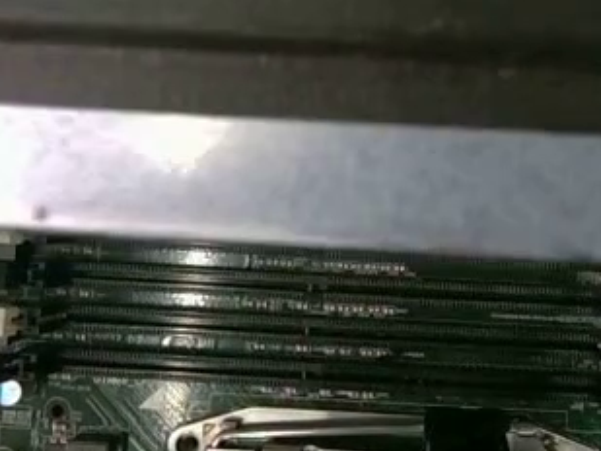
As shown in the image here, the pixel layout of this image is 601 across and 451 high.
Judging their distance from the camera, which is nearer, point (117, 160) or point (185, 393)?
point (117, 160)

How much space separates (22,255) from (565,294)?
12.5 centimetres

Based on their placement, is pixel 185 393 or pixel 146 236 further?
pixel 185 393

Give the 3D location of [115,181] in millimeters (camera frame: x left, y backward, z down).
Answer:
(9, -42, -2)

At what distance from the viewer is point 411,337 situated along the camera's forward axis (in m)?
0.19

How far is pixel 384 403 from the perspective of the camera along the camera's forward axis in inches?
7.37

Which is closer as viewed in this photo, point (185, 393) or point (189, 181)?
point (189, 181)

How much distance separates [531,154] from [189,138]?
0.02 meters

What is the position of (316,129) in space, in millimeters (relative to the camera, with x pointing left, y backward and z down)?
(-1, -41, -5)

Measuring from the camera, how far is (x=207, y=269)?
193 millimetres

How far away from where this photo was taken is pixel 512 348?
18.2cm

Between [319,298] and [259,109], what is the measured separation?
15.0 centimetres

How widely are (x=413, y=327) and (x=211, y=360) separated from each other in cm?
4.9

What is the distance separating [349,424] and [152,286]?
2.25 inches

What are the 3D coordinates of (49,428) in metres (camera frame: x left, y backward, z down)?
(0.059, -0.199, 0.048)

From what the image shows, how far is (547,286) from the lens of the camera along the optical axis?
0.18 metres

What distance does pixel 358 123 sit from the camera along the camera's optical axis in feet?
0.13

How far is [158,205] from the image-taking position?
0.04 meters

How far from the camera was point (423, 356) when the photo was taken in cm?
18.6

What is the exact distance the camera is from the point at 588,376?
0.18m
